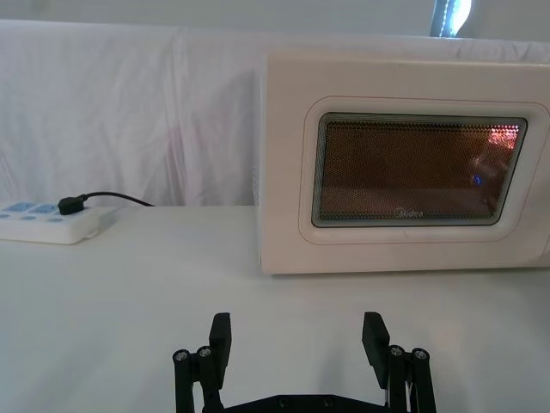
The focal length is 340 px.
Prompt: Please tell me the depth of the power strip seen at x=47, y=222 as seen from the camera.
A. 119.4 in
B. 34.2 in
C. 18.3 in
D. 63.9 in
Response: C

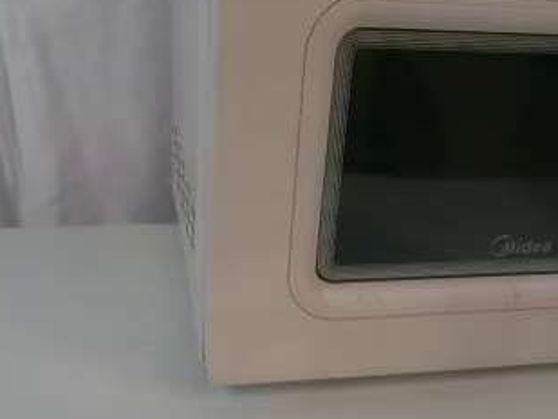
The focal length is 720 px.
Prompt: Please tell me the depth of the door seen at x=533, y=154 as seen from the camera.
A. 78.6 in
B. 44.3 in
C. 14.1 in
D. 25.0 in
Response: C

